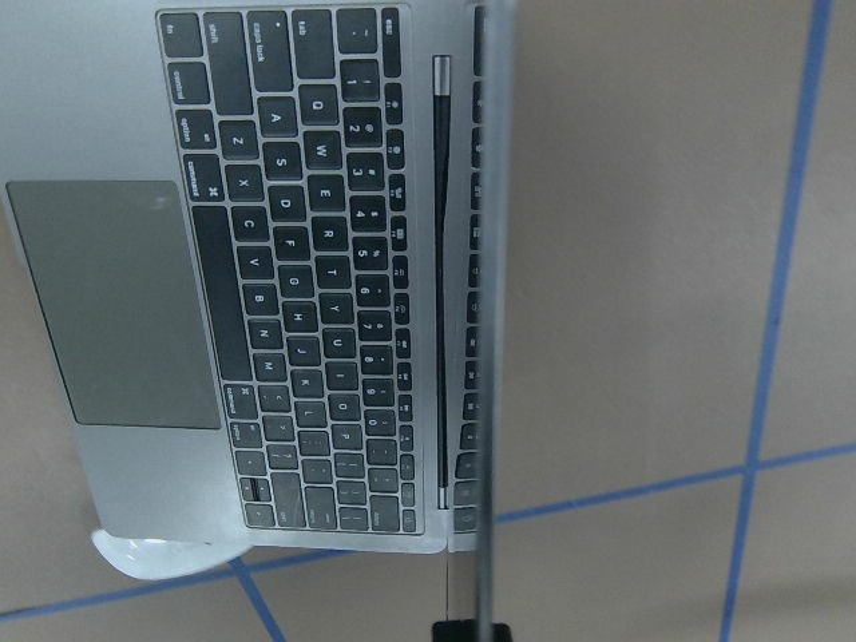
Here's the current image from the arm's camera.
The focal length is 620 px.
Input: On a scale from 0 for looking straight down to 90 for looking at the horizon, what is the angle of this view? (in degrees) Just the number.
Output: 31
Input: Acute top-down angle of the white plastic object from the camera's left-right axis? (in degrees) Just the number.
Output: 2
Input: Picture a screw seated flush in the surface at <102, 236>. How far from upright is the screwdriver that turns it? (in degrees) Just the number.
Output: 11
